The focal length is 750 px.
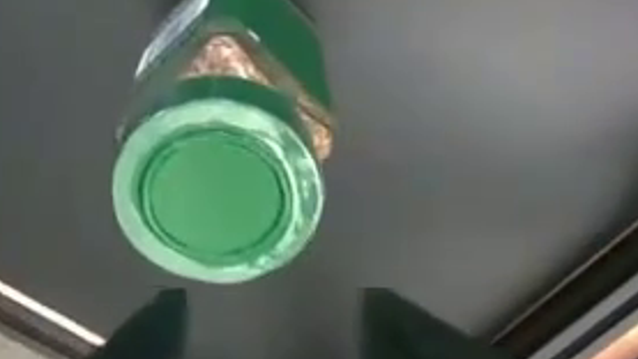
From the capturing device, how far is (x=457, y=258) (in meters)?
0.298

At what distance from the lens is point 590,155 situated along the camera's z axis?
0.277 m

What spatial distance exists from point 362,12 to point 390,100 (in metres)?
0.033

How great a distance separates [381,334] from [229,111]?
65mm

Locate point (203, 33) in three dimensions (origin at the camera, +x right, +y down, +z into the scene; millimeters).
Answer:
(-27, -33, 170)

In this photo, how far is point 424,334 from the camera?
0.090 metres

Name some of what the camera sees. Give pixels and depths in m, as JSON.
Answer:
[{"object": "loose green-lidded jar", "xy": [219, 194], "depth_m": 0.152}]

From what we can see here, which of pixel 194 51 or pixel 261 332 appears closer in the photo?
pixel 194 51

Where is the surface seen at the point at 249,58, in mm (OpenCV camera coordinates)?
(-16, -26, 165)

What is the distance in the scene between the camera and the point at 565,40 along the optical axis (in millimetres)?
256

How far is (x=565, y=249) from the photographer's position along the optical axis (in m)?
0.297

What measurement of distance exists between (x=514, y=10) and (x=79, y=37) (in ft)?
0.466

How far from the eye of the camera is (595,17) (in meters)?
0.252

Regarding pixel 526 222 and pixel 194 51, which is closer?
pixel 194 51

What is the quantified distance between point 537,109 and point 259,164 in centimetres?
14.7

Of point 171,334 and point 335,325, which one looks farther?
point 335,325

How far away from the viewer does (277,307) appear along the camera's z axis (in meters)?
0.308

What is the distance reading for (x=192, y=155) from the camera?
0.483 feet
